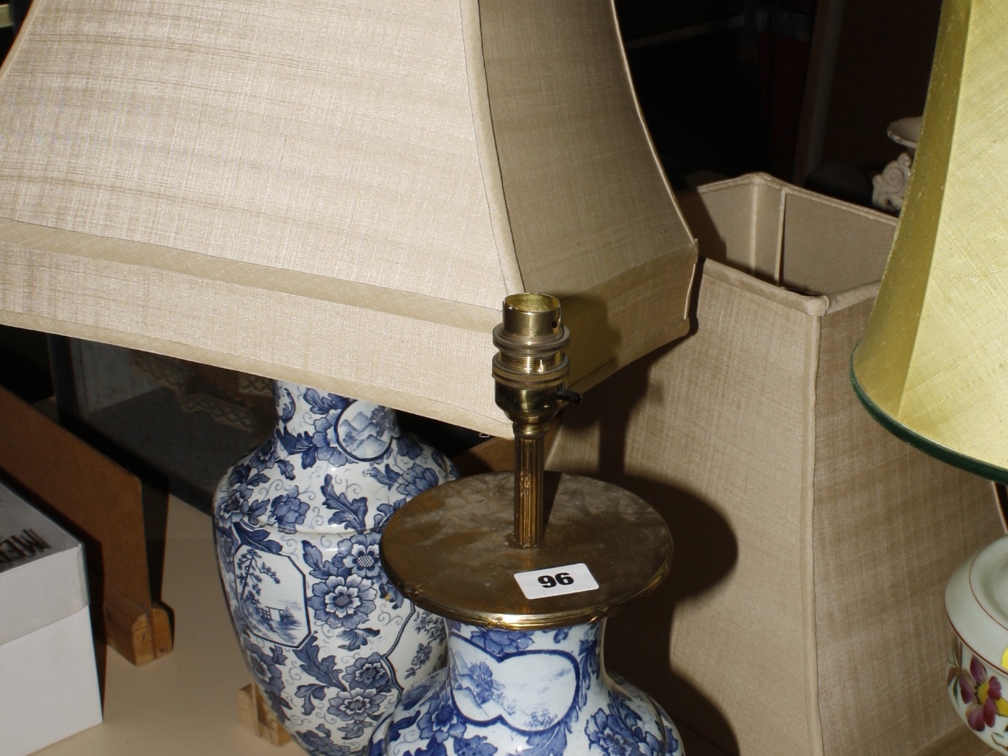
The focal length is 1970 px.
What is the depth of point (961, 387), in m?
0.917
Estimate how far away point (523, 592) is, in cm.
87.1
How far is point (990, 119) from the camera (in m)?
0.903
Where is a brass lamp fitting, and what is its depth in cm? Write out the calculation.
Pixel: (532, 397)
Endpoints: (530, 545), (532, 291)
Apparent size = √((532 − 530)² + (545 − 291)²) = 254 px
Physical size ≈ 11.2 cm
Distance from the camera = focal length × physical size ÷ apparent size = 1970 × 11.2 ÷ 254 = 86.9 cm
